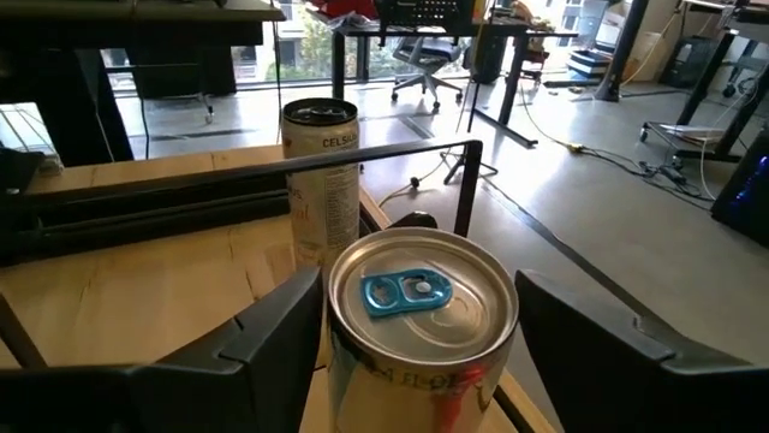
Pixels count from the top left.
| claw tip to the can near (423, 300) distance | 11 millimeters. |
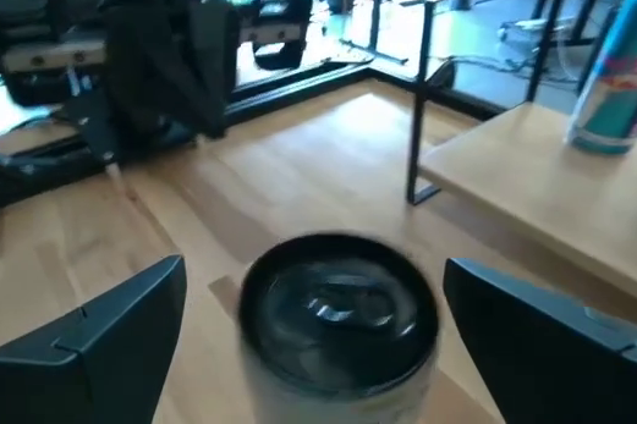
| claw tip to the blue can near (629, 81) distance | 352 millimeters. |
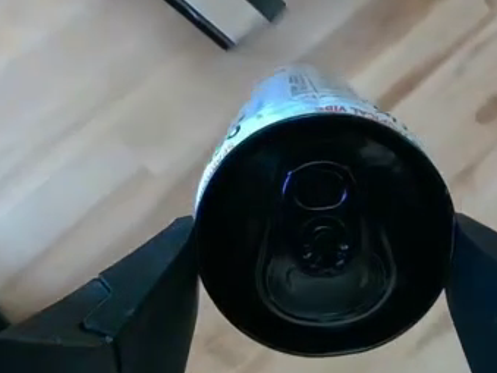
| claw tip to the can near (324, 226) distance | 11 millimeters. |
